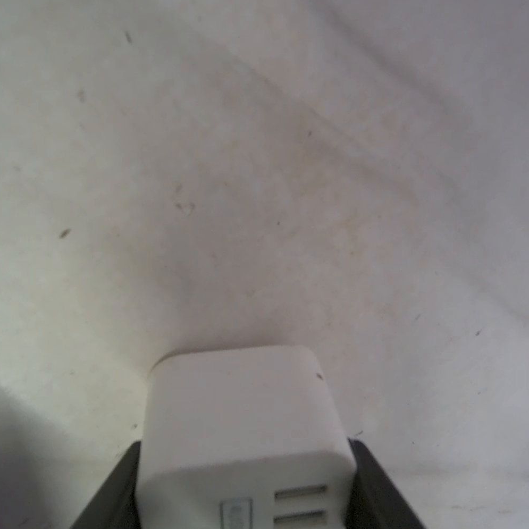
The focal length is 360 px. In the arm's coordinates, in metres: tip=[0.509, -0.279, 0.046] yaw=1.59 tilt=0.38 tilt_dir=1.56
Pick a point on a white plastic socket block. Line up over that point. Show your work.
White plastic socket block: pixel (238, 409)
Where the gripper would land: (251, 461)
Offset right in the picture: about -0.004 m
Offset up in the picture: about 0.021 m
Picture right, in the arm's axes = (cos(yaw), sin(yaw)) = (cos(1.59), sin(1.59)) = (-0.019, 1.000)
Picture up, in the arm's axes = (-sin(yaw), cos(yaw)) = (-1.000, -0.019)
Move = offset right * picture right + offset up * picture up = -0.004 * (-0.019, 1.000) + 0.021 * (-1.000, -0.019) = (-0.021, -0.004) m
Target = tip + move = (0.509, -0.279) + (-0.021, -0.004) = (0.488, -0.283) m
Length of the move = sqrt((-0.021)^2 + (-0.004)^2) = 0.021 m
Lined up to begin with (within 0.02 m)? 0.021 >= 0.02, so no
